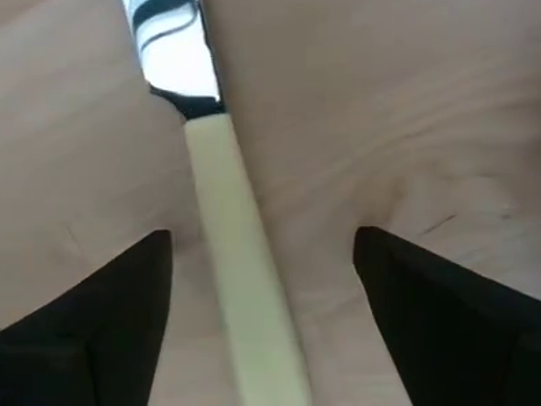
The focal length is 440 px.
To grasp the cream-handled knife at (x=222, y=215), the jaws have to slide left.
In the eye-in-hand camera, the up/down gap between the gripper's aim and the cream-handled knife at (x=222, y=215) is 9 millimetres up.
